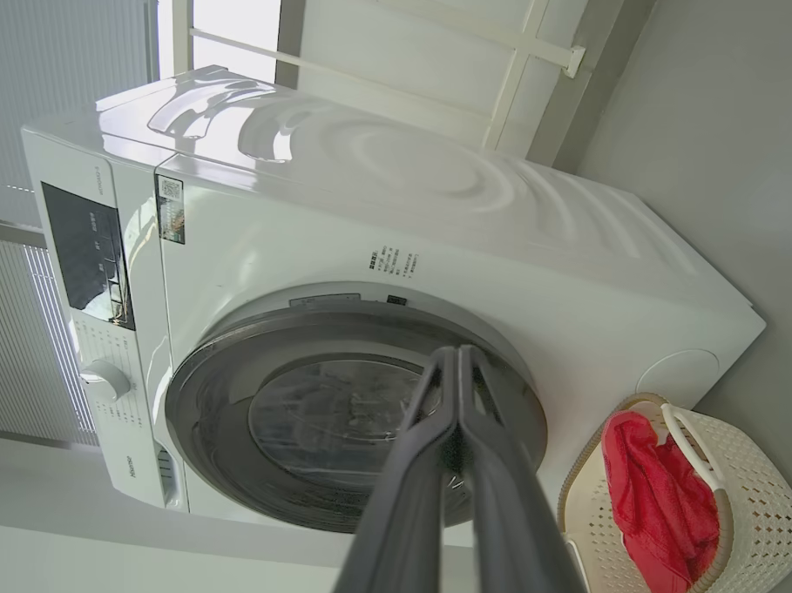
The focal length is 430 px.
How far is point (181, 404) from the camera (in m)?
0.48
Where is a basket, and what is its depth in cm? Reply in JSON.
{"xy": [763, 520], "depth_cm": 36.7}
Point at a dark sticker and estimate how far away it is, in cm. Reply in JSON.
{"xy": [171, 187], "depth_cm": 38.6}
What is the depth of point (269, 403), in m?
0.53
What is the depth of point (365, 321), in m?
0.41
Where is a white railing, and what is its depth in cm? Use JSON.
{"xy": [519, 39], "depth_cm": 104.7}
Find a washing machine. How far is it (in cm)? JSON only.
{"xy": [294, 244], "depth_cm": 41.8}
